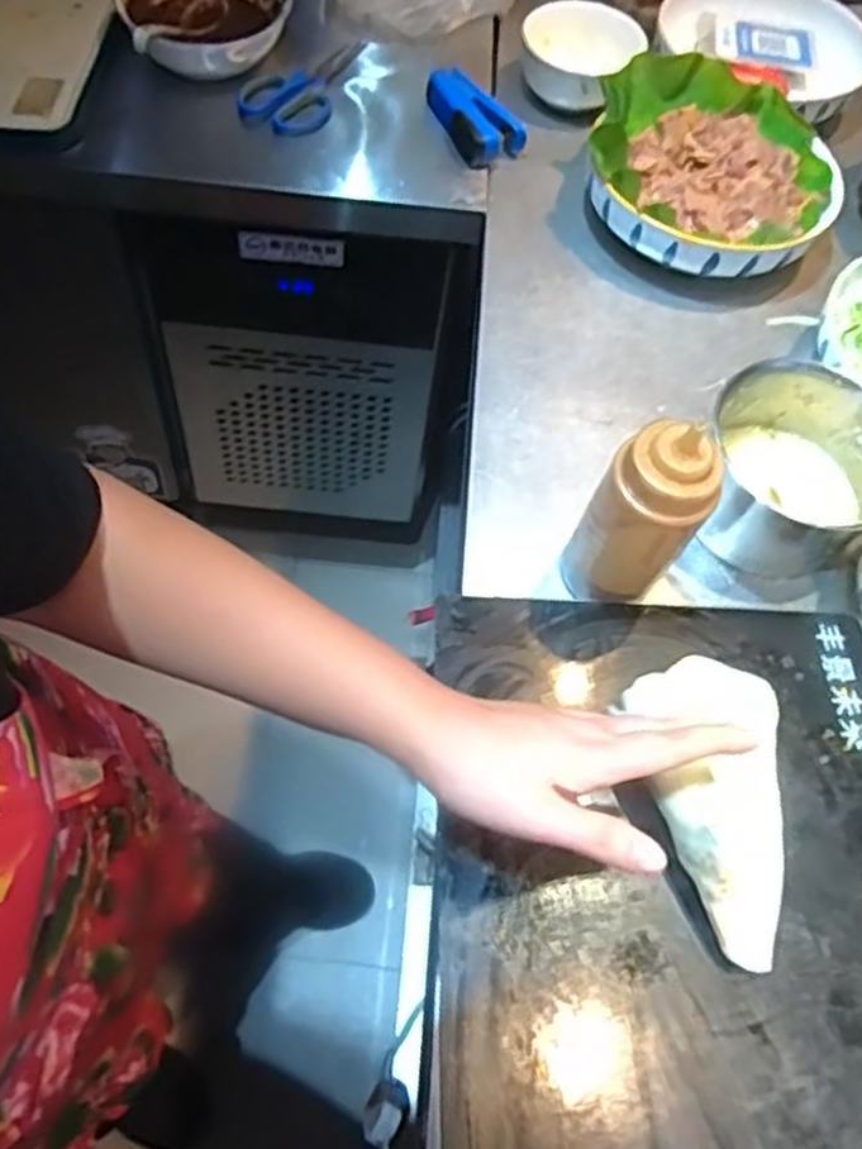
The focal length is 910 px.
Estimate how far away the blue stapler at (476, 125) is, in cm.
91.5
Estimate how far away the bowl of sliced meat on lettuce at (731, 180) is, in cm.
84.3
